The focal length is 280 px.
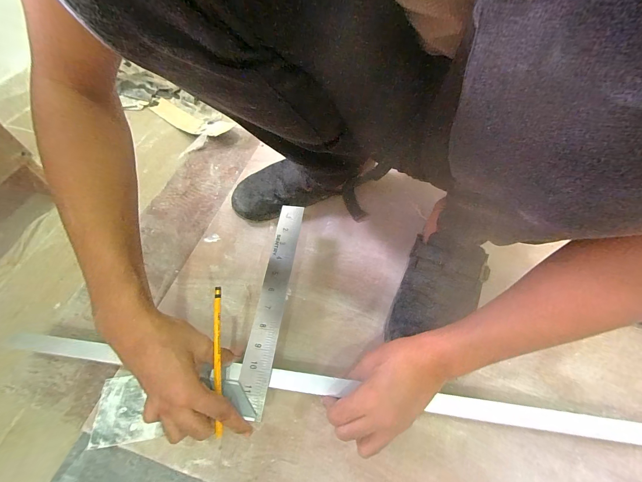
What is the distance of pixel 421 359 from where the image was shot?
297mm

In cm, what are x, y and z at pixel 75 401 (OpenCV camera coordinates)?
(-32.5, 21.3, 37.6)

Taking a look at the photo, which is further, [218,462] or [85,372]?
[85,372]

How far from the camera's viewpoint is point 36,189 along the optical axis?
0.620 meters

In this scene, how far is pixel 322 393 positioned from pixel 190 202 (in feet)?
1.427

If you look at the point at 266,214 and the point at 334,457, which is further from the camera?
the point at 266,214

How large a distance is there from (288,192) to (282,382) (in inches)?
11.97

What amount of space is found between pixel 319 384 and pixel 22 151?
67.5 centimetres

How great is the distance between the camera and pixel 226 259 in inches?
19.15

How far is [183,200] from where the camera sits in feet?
1.880

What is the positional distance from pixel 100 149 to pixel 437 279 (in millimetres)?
428

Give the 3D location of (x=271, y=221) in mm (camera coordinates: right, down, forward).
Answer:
(-93, -36, 530)

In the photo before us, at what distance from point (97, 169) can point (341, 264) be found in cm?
34.5

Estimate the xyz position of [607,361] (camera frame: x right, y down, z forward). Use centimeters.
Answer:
(40.1, 16.9, 39.7)

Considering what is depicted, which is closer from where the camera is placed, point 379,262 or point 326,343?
point 326,343

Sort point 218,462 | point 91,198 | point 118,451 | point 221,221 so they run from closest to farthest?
point 91,198
point 218,462
point 118,451
point 221,221

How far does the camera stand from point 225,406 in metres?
0.302

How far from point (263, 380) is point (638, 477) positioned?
45.4 centimetres

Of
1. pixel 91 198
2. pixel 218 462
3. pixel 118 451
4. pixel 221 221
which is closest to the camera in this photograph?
pixel 91 198

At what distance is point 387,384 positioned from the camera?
0.291 m

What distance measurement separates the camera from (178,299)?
44.5cm

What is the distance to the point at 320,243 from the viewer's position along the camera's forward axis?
0.503 m

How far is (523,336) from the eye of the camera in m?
0.259
